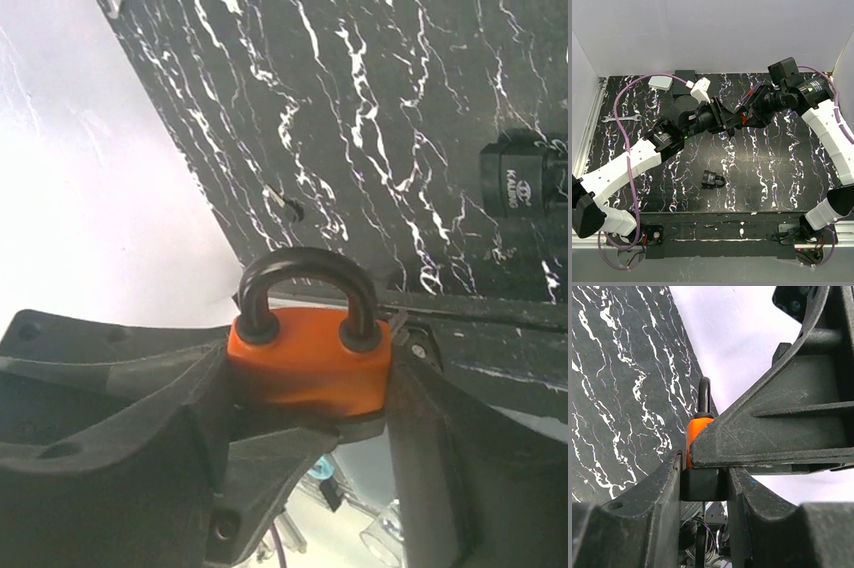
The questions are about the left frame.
Find the left/right offset of the small orange padlock at (x=308, y=361) relative to the tips of the gripper. -> 0.5 centimeters to the right
